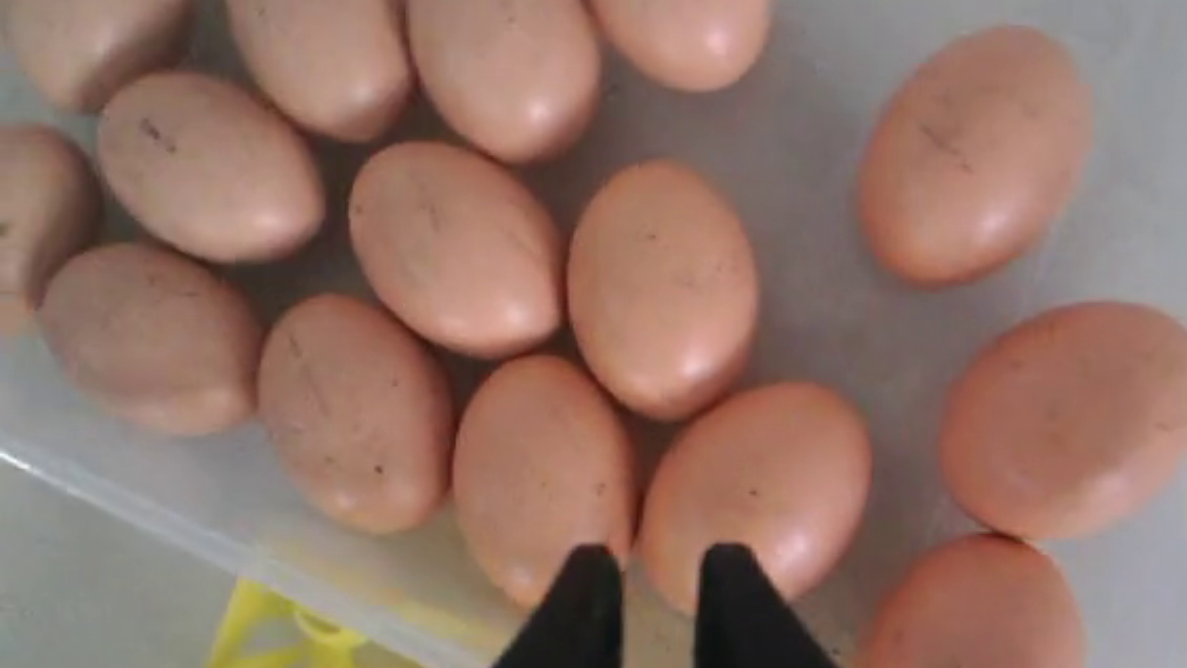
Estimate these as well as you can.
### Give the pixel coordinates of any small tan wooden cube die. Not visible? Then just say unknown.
unknown

### Give the pixel coordinates of any eggs. Not visible? Then just say unknown.
(662, 288)

